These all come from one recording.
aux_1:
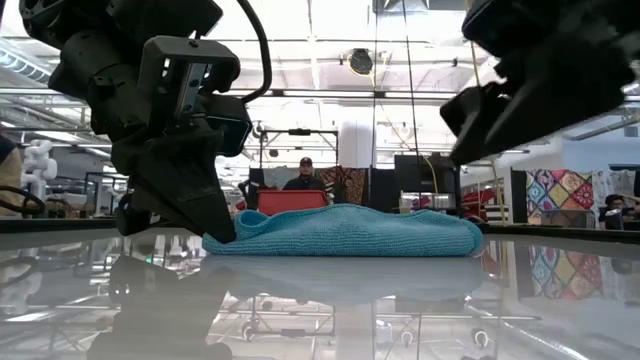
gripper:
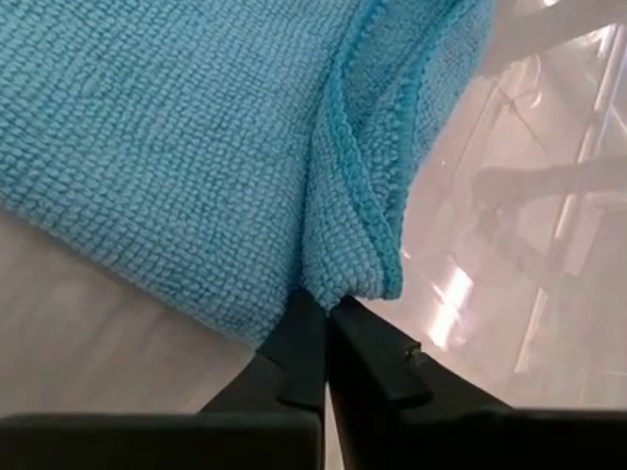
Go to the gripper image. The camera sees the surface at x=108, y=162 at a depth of 89 millimeters.
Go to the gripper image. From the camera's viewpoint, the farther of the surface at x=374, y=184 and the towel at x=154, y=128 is the surface at x=374, y=184.
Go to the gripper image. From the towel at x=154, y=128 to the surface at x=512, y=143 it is 149 millimeters.
